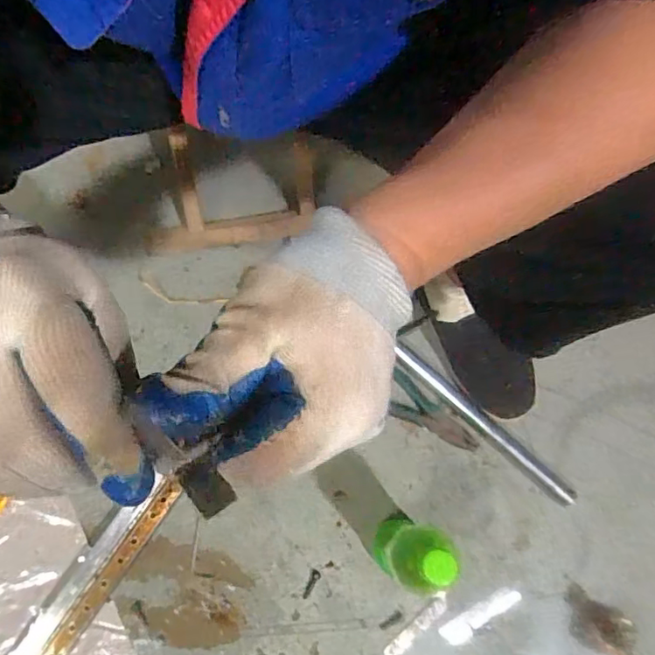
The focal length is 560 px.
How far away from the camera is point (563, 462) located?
2.420 ft

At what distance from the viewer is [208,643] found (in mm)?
660

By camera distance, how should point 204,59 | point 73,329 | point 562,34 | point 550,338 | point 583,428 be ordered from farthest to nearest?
point 583,428 → point 550,338 → point 204,59 → point 562,34 → point 73,329

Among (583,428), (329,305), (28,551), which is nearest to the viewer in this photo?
(329,305)

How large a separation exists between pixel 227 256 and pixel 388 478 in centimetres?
37.7

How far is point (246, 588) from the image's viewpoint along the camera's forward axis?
2.232 feet

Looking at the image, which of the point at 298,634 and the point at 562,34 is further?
the point at 298,634

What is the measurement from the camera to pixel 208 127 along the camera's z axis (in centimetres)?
42.7

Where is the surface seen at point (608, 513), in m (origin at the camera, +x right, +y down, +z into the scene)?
(0.344, 0.233, 0.731)

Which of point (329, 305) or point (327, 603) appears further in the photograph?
point (327, 603)

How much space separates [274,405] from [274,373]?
13 millimetres

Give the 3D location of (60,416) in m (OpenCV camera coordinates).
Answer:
(-0.089, 0.030, 0.180)

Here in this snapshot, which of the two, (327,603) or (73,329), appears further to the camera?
(327,603)

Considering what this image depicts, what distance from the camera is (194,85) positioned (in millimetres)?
383

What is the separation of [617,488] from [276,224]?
1.825 feet

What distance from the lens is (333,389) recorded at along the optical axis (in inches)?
8.43

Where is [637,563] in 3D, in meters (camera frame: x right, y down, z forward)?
(0.374, 0.290, 0.721)

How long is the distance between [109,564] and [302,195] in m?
0.54

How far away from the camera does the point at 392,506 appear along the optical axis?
71.4 centimetres

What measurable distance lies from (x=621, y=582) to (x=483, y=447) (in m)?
0.22

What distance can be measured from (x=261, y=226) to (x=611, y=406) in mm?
522

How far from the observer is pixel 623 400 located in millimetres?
770

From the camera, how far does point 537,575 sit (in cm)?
71.4
